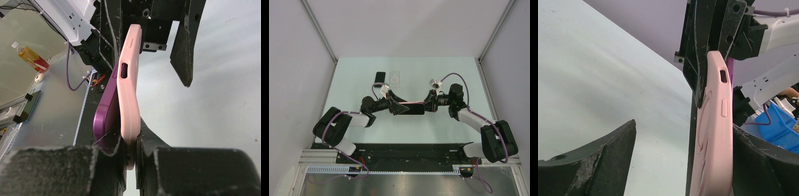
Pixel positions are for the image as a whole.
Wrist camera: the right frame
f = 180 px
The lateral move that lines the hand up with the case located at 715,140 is 1 in to the right.
